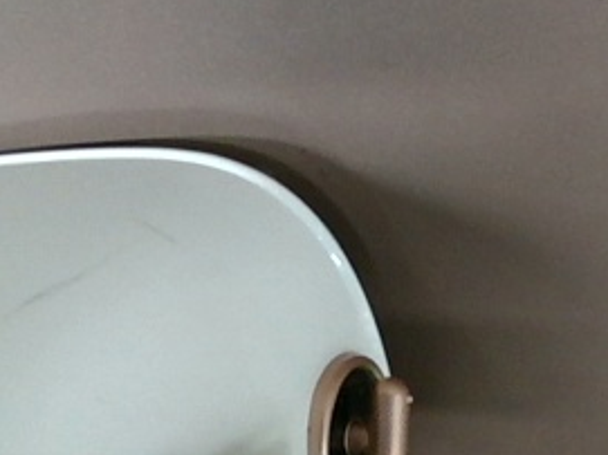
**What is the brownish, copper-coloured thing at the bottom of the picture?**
I can't be sure, but it looks like a rounded metallic bracket or fitting with a dark hollow in it.

**Which of these two is further from the camera: pixel column 220, row 243, pixel column 191, row 66?**
Pixel column 191, row 66, by depth.

**For my depth test, please say which of pixel column 555, row 279 and pixel column 21, row 283 is the farther object.**
My answer is pixel column 555, row 279.

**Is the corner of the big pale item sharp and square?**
No, it's rounded.

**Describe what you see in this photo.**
A close-up of a smooth, pale grey-green surface with a curved white rim, a copper-coloured fitting at its edge, and a plain brownish-grey background with soft shadows.

**Estimate depth: pixel column 546, row 303.**
I'd estimate 21.0 centimeters.

**From this vantage point, how far off is the spot at column 362, row 422?**
Roughly 19.4 centimeters.

